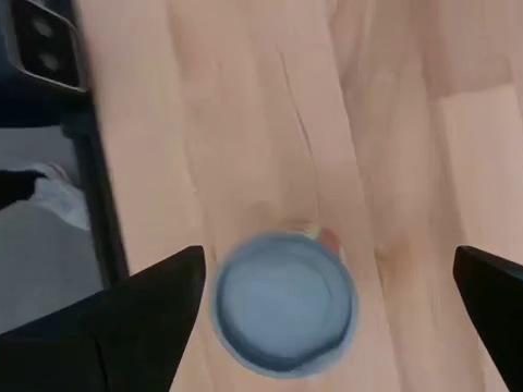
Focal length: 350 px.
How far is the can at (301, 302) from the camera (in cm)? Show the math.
True size ≈ 6.2 cm
Edge pixels: (213, 311), (355, 298)
Size in the image = √((355 - 213)² + (311 - 298)²) = 143 px
Distance from the camera = focal length · true size / size in the image = 350 · 6.2 / 143 = 15.2 cm
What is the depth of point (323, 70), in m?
0.206
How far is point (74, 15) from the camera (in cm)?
22.1
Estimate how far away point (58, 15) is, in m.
0.199
